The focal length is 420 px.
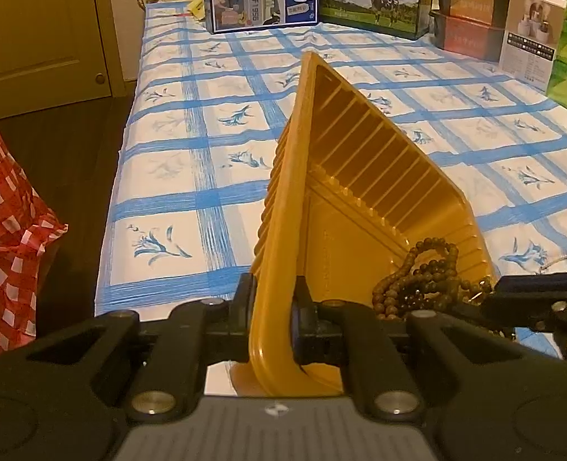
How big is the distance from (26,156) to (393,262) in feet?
5.23

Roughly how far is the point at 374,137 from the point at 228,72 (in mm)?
460

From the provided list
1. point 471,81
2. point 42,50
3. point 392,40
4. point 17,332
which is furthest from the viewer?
point 42,50

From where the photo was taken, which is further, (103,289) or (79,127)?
(79,127)

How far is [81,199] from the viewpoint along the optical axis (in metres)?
1.21

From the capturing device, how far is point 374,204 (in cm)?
36.9

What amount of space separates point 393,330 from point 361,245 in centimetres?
22.7

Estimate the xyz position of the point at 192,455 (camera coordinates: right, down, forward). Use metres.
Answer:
(-0.012, 0.032, 0.052)

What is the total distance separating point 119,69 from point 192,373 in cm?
197.8

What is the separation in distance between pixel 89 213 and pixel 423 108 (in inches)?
38.75

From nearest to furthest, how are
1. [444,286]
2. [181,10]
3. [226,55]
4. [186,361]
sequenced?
1. [186,361]
2. [444,286]
3. [226,55]
4. [181,10]

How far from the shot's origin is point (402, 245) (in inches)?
14.78

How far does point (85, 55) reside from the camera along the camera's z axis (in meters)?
1.64

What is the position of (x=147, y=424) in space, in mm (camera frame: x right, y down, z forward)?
(-21, 31, 58)

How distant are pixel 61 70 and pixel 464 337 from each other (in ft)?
6.75

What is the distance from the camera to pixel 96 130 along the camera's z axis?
1557mm

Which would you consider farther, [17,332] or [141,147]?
[17,332]

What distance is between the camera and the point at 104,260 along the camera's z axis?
13.94 inches

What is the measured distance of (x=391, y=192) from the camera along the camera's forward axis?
0.36 meters

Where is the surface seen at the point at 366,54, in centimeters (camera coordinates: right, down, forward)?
(17.6, -36.3, 79.7)

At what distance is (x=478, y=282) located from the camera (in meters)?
0.30

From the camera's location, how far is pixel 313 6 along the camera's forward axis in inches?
37.57
